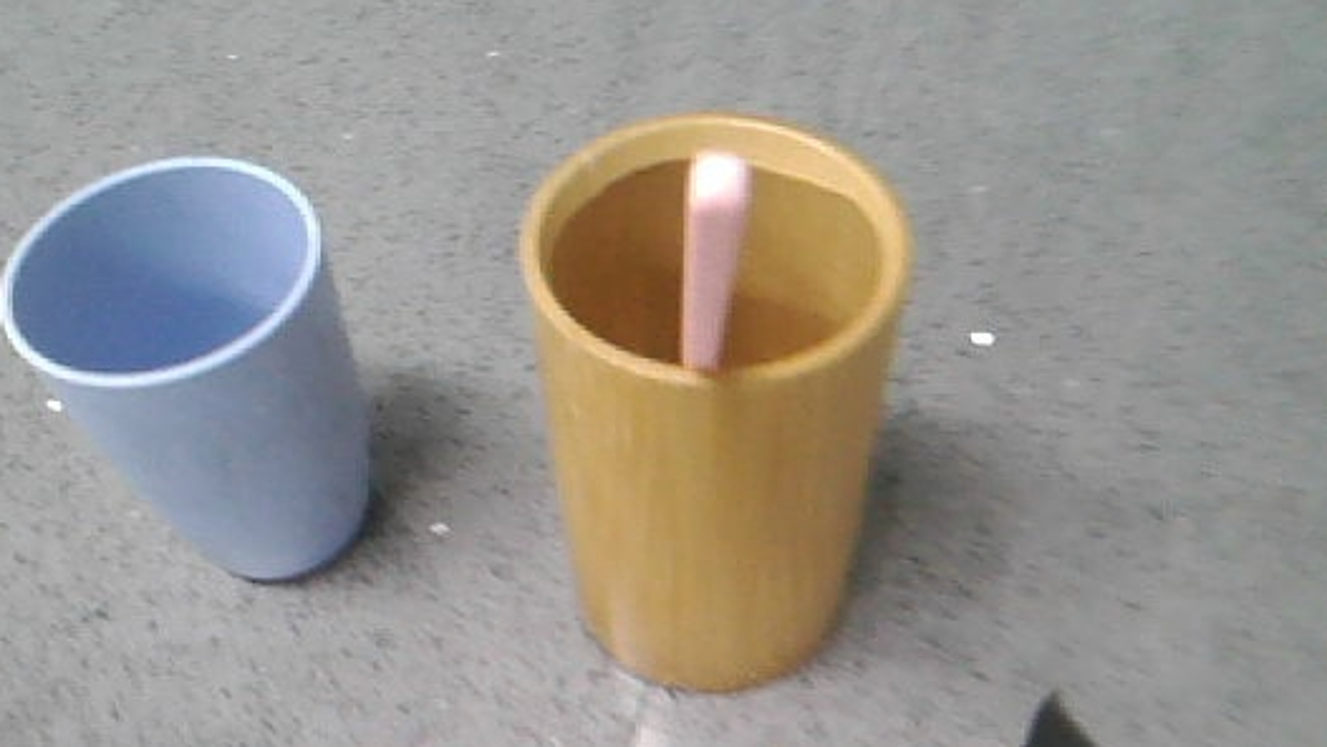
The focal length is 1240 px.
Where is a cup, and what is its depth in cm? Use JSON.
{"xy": [167, 299], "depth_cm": 35.1}
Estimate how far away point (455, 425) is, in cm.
40.7
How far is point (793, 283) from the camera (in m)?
0.306
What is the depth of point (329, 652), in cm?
36.1
